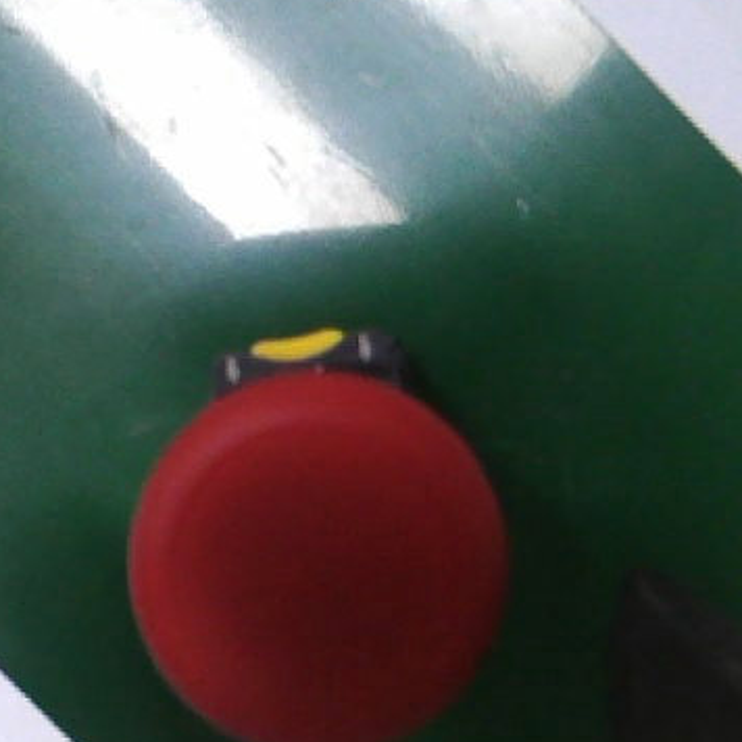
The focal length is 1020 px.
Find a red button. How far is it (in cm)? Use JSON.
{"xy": [319, 561], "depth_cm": 11.1}
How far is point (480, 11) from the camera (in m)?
0.168
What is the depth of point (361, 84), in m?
0.170
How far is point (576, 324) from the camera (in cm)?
17.2
